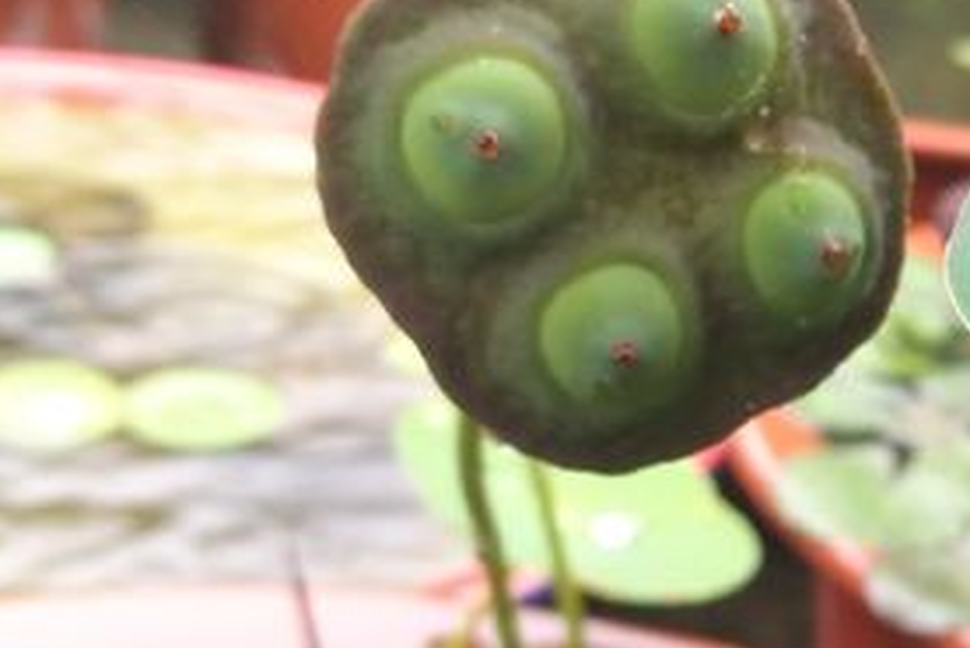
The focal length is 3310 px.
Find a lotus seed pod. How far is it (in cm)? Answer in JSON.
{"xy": [621, 166], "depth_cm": 27.0}
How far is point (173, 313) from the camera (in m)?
0.65
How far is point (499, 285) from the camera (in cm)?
26.9
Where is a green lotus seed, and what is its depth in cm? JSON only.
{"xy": [488, 138], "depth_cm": 26.0}
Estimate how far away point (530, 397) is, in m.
0.27
